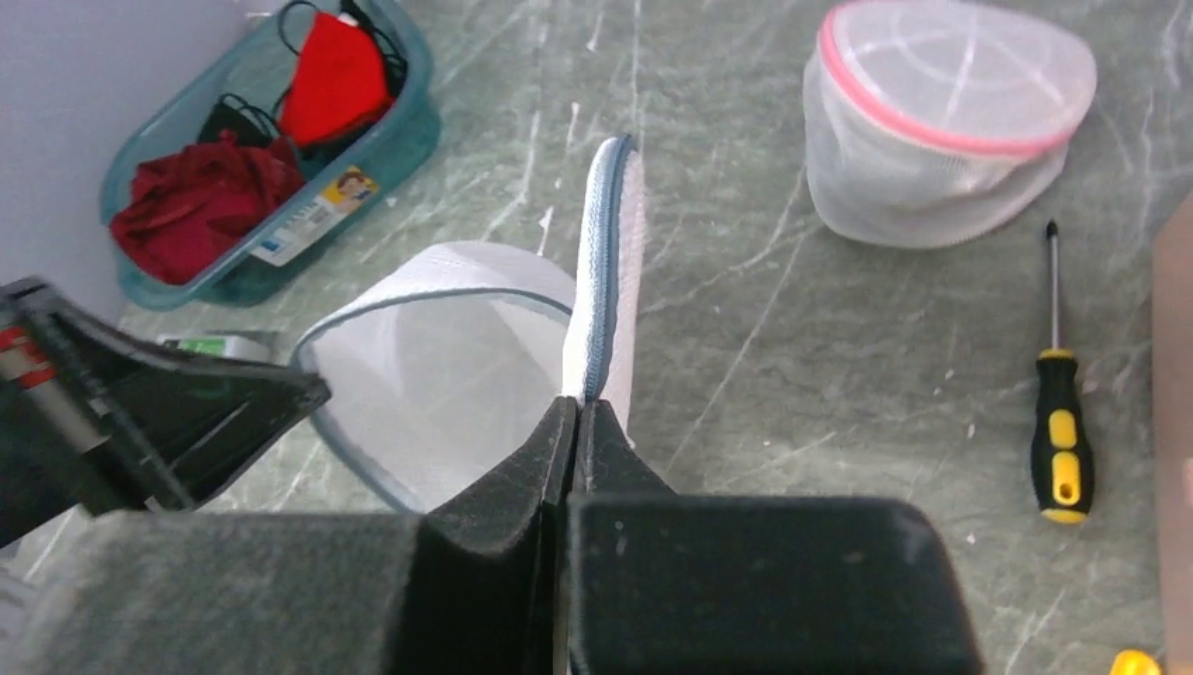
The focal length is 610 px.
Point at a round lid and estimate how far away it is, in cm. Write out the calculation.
Location: (962, 73)
Opposite edges: (820, 53), (1092, 98)
Apparent size = sqrt((1092 - 820)^2 + (98 - 53)^2) = 276 px
Physical size ≈ 15.4 cm
Distance from the camera = focal length * physical size / apparent size = 610 * 15.4 / 276 = 34.0 cm
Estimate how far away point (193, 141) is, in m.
0.66
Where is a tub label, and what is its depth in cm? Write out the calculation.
Location: (345, 193)
Opposite edges: (266, 261), (366, 176)
Apparent size = sqrt((366 - 266)^2 + (261 - 176)^2) = 131 px
Physical size ≈ 12.4 cm
Distance from the camera = focal length * physical size / apparent size = 610 * 12.4 / 131 = 57.7 cm
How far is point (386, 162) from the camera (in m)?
0.58
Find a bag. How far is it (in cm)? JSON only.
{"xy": [479, 336], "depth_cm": 31.0}
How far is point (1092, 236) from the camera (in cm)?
40.7
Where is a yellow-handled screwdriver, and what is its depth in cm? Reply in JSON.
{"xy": [1062, 456], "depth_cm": 34.6}
